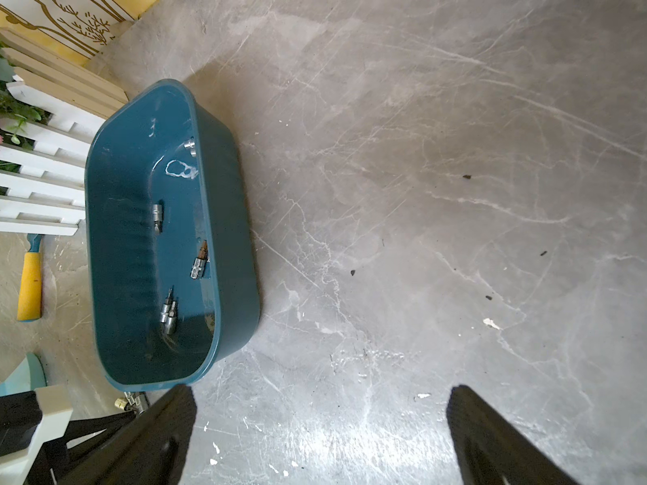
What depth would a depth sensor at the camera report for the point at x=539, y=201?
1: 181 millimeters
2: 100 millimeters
1
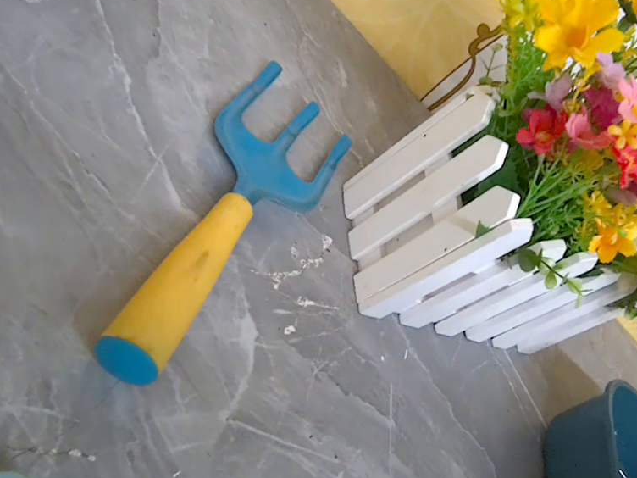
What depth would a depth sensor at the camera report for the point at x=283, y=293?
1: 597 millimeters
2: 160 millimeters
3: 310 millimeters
3
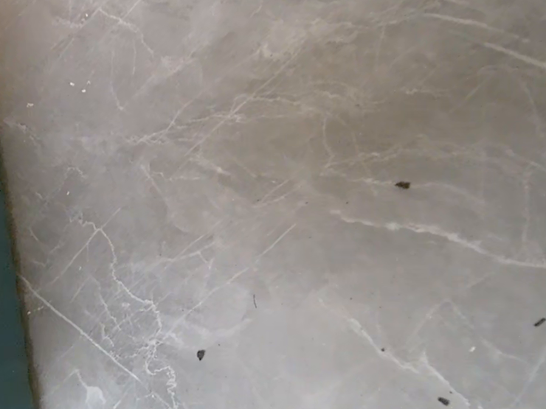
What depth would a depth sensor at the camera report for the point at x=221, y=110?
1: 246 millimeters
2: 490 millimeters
1
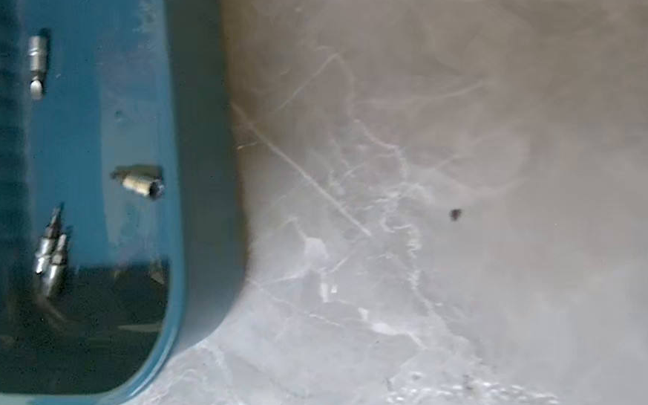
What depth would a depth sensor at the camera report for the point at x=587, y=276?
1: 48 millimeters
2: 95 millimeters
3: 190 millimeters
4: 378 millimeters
3
